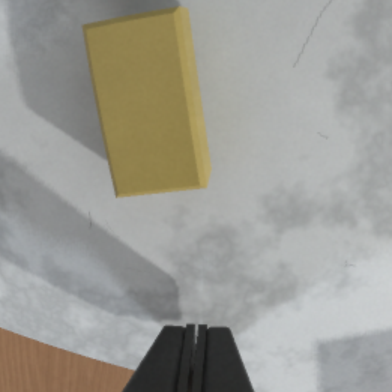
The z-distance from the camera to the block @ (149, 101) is 9 centimeters.
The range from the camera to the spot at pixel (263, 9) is 10 centimeters.
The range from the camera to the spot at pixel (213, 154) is 11 centimeters.
